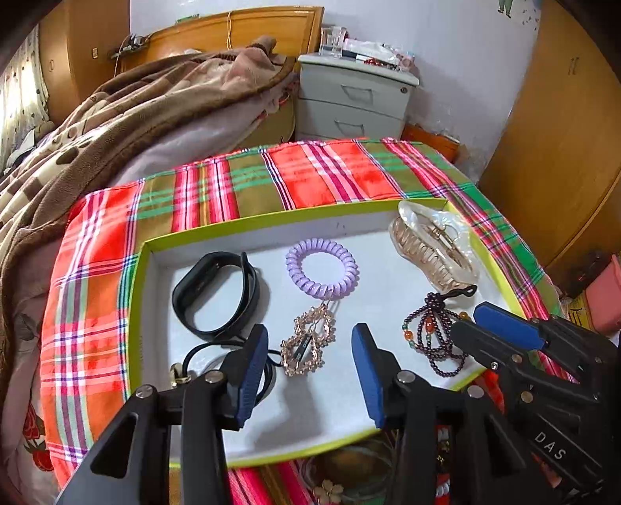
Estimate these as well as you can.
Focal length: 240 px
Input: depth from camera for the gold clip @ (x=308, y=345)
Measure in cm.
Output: 14.3 cm.
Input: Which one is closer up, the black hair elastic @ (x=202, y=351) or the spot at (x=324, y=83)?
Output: The black hair elastic @ (x=202, y=351).
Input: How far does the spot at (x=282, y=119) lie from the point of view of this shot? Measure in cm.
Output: 73.9 cm.
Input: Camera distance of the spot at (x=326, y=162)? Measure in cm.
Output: 27.4 cm.
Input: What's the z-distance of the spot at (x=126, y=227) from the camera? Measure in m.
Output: 0.189 m.
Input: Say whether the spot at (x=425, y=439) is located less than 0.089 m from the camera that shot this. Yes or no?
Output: Yes.
